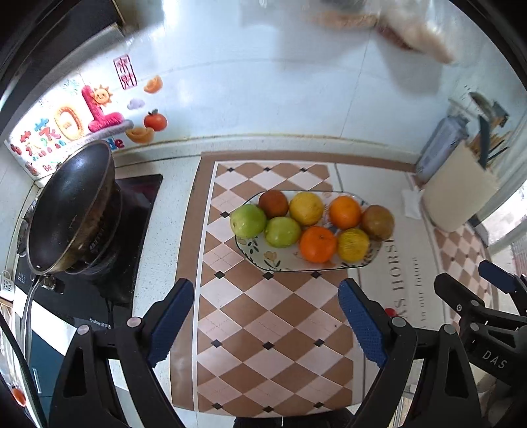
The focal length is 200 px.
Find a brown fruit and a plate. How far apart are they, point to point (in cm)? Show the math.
Brown fruit: pixel (273, 204), depth ≈ 33.9 cm
Plate: pixel (271, 259), depth ≈ 34.1 cm
Offset across the image ≈ 9.3 cm
Depth offset = 34.1 − 33.9 = 0.2 cm
Distance = √(offset across the image² + depth offset²) = √(9.3² + 0.2²) = 9.3 cm
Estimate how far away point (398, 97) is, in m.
0.314
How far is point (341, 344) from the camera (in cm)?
27.9
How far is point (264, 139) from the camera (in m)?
0.446
